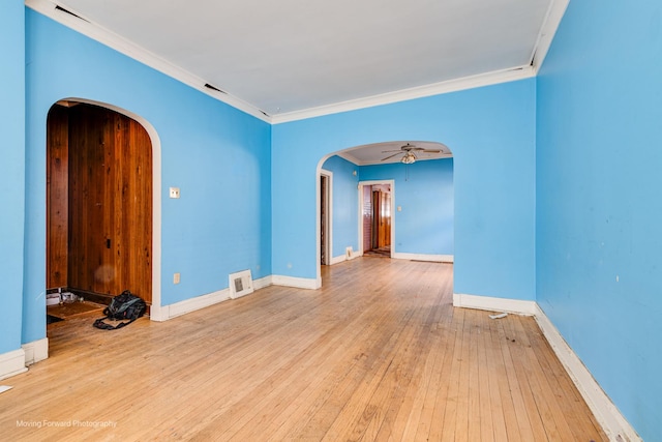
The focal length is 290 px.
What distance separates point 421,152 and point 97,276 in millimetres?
6866

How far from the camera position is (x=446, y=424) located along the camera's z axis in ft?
5.32

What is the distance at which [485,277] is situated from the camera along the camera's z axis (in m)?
3.66

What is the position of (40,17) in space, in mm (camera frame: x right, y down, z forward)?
(-2348, -1649, 2340)

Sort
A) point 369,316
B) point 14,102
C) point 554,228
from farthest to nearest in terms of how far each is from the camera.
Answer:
point 369,316
point 554,228
point 14,102

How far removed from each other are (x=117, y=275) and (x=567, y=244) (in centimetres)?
484

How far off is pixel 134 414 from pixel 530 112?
461 cm

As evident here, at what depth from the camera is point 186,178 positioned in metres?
3.55

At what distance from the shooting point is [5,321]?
2057 mm

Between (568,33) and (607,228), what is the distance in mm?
1621

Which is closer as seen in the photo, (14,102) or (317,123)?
(14,102)

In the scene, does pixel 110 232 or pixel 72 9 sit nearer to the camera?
pixel 72 9

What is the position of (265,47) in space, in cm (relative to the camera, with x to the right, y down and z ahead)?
(-67, -178, 296)

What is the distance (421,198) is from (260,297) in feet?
18.3

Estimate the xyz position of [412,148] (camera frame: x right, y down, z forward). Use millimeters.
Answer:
(1738, -1549, 6188)

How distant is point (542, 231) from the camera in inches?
122

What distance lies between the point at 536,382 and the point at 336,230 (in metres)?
5.71

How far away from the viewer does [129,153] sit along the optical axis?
3555 millimetres

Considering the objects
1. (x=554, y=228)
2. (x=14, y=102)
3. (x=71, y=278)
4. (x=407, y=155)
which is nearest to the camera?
(x=14, y=102)

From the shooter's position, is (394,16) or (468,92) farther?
(468,92)

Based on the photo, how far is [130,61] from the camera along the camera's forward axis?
298 cm

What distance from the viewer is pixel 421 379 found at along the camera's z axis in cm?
209

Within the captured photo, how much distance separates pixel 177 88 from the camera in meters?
3.46
